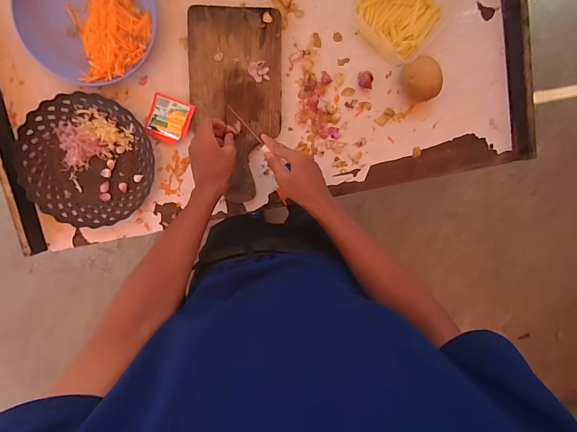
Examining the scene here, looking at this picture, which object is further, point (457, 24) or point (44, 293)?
point (44, 293)

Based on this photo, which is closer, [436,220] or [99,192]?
[99,192]

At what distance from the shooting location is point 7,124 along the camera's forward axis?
1.854ft

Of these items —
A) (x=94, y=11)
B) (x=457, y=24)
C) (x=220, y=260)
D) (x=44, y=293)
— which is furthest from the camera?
(x=44, y=293)

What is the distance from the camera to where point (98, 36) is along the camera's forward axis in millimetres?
542

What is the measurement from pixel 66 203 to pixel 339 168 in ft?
1.712

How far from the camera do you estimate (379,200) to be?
1.432m

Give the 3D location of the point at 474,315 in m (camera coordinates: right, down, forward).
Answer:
(0.964, 0.515, 1.658)

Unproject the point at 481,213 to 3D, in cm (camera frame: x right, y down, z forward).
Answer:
(91.7, -1.2, 151.9)

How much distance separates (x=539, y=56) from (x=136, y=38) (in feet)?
5.659

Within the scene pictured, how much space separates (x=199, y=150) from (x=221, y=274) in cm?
22.6

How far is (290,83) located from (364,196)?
899 mm

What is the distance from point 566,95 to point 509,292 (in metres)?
0.972

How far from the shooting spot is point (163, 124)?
0.591 m

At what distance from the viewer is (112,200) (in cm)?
60.4

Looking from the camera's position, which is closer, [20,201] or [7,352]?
[20,201]

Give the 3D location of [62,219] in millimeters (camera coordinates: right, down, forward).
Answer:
(-412, 6, 583)

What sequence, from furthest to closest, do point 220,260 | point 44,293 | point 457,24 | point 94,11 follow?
point 44,293, point 457,24, point 94,11, point 220,260

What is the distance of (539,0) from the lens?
1.391 m

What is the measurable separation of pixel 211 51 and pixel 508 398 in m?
0.626

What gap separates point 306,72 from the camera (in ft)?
1.975

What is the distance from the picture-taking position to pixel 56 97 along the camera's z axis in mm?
558

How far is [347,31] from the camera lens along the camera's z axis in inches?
23.79
